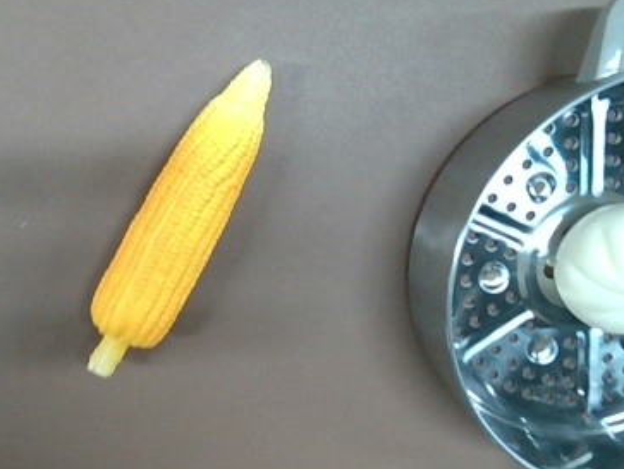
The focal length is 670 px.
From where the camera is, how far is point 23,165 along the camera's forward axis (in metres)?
0.392

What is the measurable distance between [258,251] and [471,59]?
0.559 feet

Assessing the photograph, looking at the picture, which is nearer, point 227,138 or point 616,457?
point 227,138

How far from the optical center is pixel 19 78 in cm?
38.4

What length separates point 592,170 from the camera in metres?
0.441

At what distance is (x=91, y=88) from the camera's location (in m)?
0.391

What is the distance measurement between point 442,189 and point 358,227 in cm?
5.6

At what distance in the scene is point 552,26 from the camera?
0.423 m

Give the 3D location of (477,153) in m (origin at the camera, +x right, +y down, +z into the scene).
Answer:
(0.090, -0.044, 0.391)

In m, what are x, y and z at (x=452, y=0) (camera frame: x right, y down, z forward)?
(0.080, -0.134, 0.412)

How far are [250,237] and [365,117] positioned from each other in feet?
0.330

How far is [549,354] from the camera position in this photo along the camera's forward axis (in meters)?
0.457

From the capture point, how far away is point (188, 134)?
377 millimetres

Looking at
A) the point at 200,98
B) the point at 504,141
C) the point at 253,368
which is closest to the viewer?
the point at 504,141

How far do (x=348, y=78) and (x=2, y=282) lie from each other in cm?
24.9

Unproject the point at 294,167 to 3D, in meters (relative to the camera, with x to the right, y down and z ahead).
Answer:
(-0.012, -0.040, 0.416)

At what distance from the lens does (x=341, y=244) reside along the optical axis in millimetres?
428

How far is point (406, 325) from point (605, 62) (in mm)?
185

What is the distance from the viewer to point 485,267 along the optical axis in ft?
1.450

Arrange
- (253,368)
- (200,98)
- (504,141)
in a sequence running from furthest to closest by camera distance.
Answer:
(253,368) > (200,98) > (504,141)

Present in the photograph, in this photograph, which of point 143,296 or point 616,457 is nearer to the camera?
point 143,296

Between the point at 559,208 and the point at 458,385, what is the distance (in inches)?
5.51
